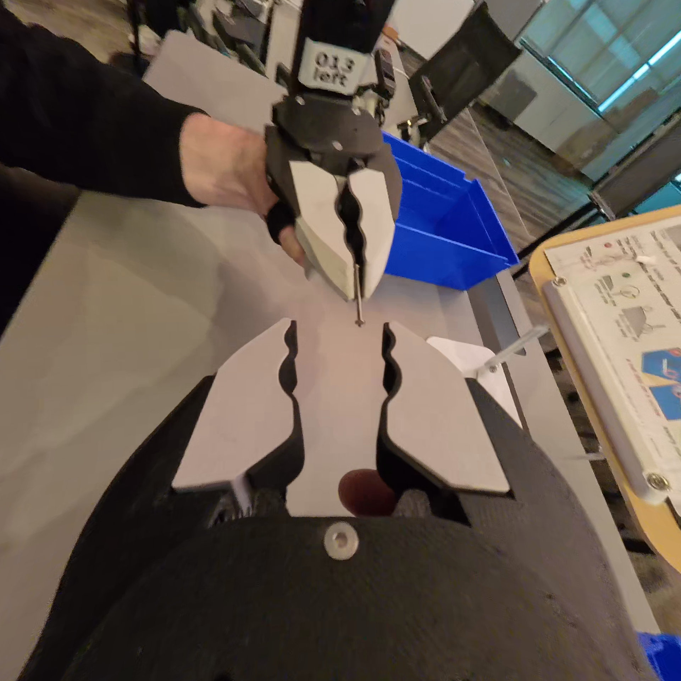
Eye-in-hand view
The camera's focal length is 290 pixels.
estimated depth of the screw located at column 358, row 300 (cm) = 17
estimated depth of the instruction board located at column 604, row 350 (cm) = 28
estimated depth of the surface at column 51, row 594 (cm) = 18
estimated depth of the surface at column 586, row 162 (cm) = 497
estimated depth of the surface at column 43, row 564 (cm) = 18
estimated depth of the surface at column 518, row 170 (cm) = 395
